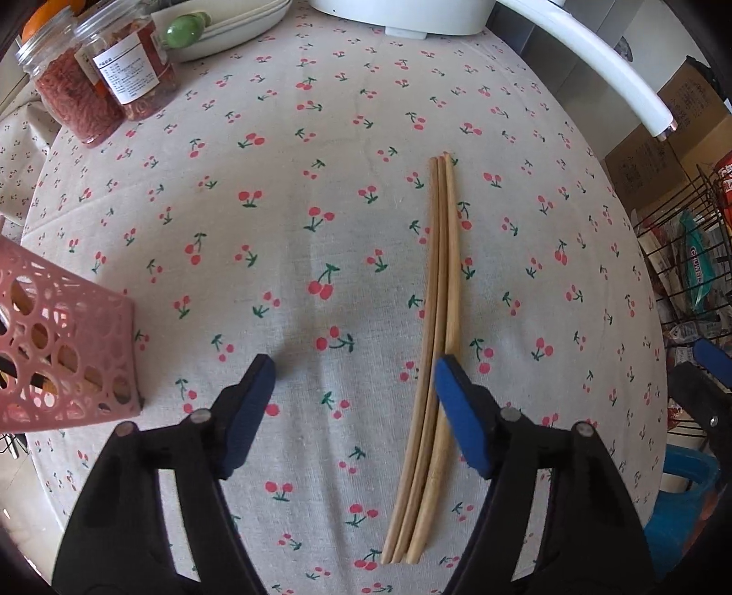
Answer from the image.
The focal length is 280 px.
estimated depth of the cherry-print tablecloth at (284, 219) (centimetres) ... 14.1
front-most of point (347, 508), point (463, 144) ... point (347, 508)
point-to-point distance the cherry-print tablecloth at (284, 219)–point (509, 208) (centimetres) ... 13.3
